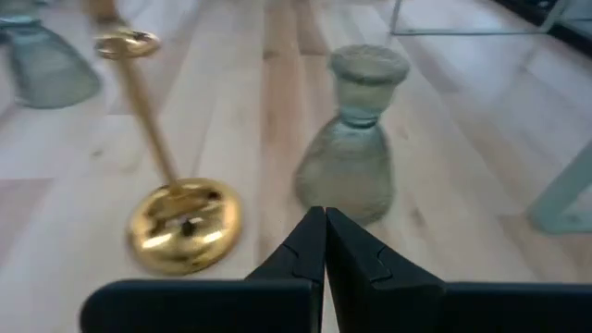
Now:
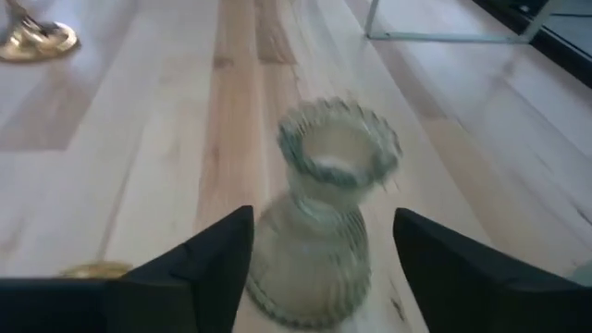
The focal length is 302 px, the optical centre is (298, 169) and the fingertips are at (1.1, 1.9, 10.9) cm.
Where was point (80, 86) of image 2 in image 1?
[164, 73]
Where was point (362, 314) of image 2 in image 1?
[388, 220]
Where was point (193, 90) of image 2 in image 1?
[248, 74]
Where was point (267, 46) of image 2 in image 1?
[307, 42]
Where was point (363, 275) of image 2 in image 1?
[389, 191]
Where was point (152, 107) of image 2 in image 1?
[218, 87]
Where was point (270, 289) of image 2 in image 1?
[320, 196]
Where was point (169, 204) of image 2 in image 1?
[239, 148]
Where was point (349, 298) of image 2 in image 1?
[378, 204]
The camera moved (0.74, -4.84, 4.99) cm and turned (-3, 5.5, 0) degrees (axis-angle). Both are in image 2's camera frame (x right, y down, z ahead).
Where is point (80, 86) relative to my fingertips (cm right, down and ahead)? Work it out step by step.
In image 1: (164, 73)
Lens distortion: small
With the camera's turn undone = (164, 73) rotated by (3, -5.5, 0) degrees = (125, 50)
Parallax in x = 125 - 80 = 45 px
Pixels from centre = 125 - 298 = -173 px
Depth = (focal length × move right - pixels from centre × move ahead) / parallax = (302 × 0.74 - (-173) × 4.99) / 45 = (223.48 - (-863.27)) / 45 = 1086.75 / 45 = 24.1 cm
Right of the camera ≈ -17.6 cm
Down from the camera ≈ -6.7 cm
From the fingertips = (right, down, depth) - fingertips = (-17.6, -6.7, 24.1) - (1.1, 1.9, 10.9) = (-18.7, -8.6, 13.2) cm
Is that point where the fingertips would close? no
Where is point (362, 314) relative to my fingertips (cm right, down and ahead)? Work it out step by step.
In image 1: (388, 220)
Lens distortion: small
With the camera's turn undone = (388, 220) rotated by (3, -5.5, 0) degrees = (357, 203)
Parallax in y = 203 - 314 = -111 px
Pixels from centre = 203 - 169 = 34 px
Depth = (focal length × move down - pixels from centre × move ahead) / parallax = (302 × (-4.84) - 34 × 4.99) / (-111) = (-1461.68 - 169.66) / (-111) = -1631.34 / (-111) = 14.7 cm
Right of the camera = (x - centre x) × depth / focal length = (362 - 298) × 14.7 / 302 = 3.1 cm
Down from the camera = (y - centre y) × depth / focal length = (314 - 169) × 14.7 / 302 = 7.1 cm
From the fingertips = (right, down, depth) - fingertips = (3.1, 7.1, 14.7) - (1.1, 1.9, 10.9) = (2.0, 5.2, 3.8) cm
Is that point where the fingertips would close? no
